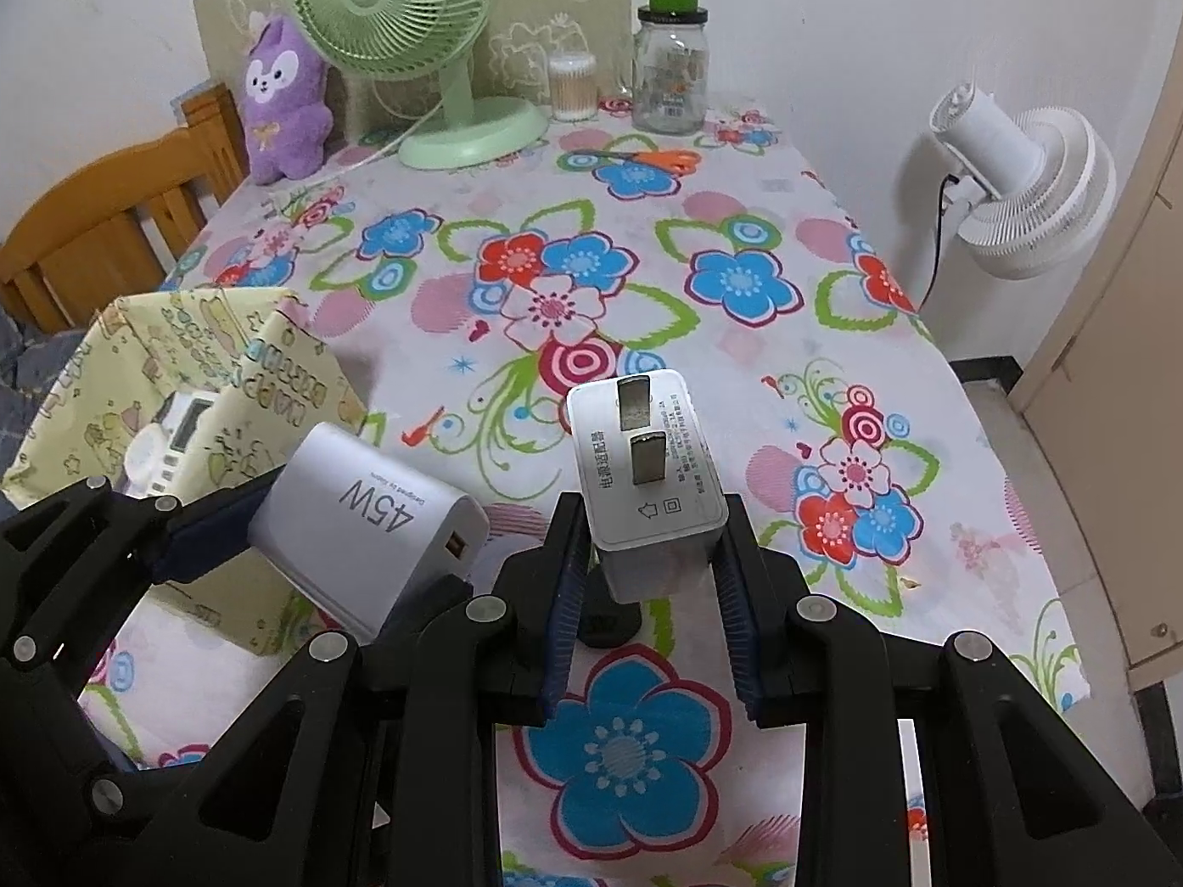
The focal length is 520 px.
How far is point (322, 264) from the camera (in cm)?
37.7
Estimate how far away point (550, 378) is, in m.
0.296
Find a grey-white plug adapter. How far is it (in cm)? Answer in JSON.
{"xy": [362, 530], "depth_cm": 11.1}
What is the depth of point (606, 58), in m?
0.573
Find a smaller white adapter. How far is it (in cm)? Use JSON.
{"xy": [645, 468], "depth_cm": 9.9}
